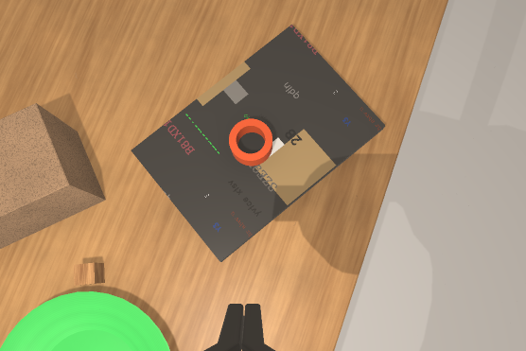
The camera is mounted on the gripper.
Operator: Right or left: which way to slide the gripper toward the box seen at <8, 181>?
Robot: I'd say left.
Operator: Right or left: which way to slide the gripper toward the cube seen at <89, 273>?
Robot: I'd say left.
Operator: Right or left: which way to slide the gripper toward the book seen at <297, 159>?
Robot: I'd say right.
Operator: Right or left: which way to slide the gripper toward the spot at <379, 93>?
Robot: I'd say right.
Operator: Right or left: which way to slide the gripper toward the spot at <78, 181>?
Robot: I'd say left.
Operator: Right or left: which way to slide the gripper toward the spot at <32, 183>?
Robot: I'd say left.
